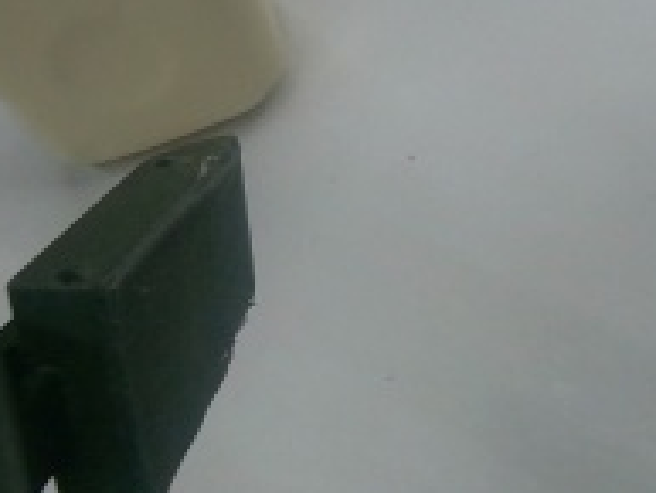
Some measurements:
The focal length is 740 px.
Q: Let me know the depth of the point at 395,5. Tell me briefly.
A: Approximately 25.4 centimetres.
Q: Tell me if the point at 426,334 is nearer to the camera than 44 centimetres.
A: Yes.
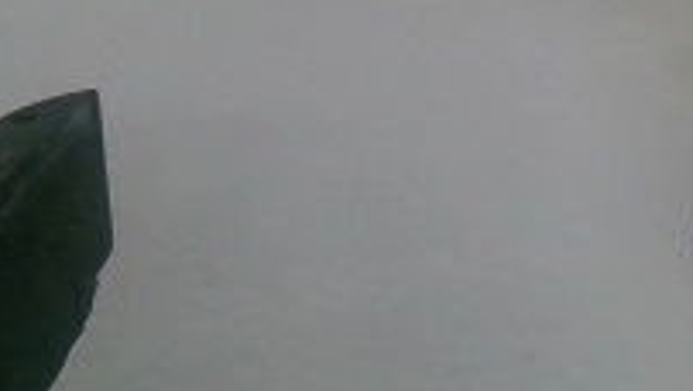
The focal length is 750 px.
Q: Let me know the depth of the point at 660,245. Tell me briefly.
A: Approximately 20.3 centimetres.
Q: Tell me if the point at 499,159 is nearer to the camera than 10 centimetres.
A: No.
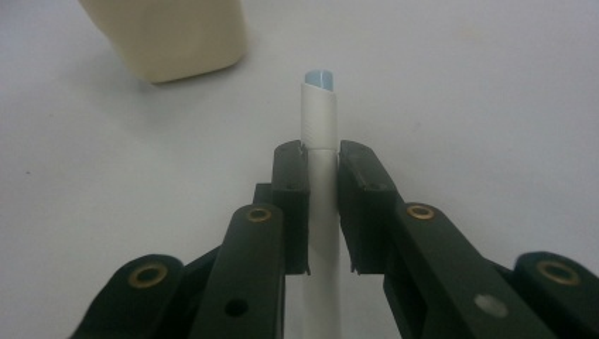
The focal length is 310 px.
Q: Let me know the depth of the point at 40,246. Tell me briefly.
A: Approximately 15.1 centimetres.
Q: Tell me if the cup near 170,36 is nearer to the camera than 9.4 centimetres.
A: No.
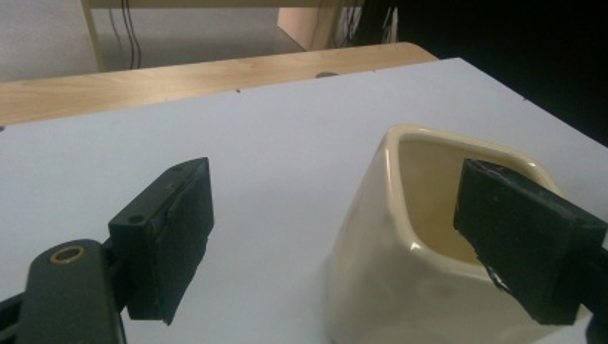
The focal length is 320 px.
Q: Let me know the depth of the point at 347,183. Tell me briefly.
A: Approximately 27.8 centimetres.
Q: Tell me if the point at 395,184 is nearer to the camera than 20 centimetres.
A: Yes.
